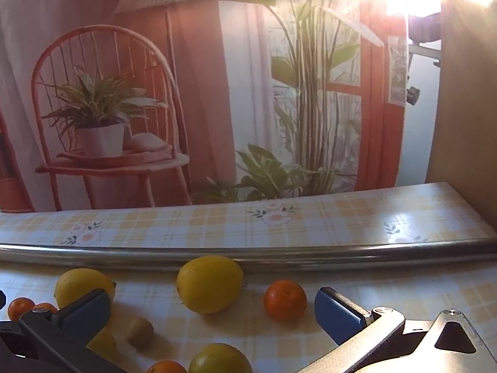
Check whether the width of the lemon at x=209, y=282 is under 30 millimetres. -> no
distance from camera to the small yellow-green round fruit at x=219, y=360, in mm? -> Somewhere near 208 millimetres.
In this picture, how far from the camera is the lemon at x=209, y=282, in mm? -> Depth: 274 millimetres.
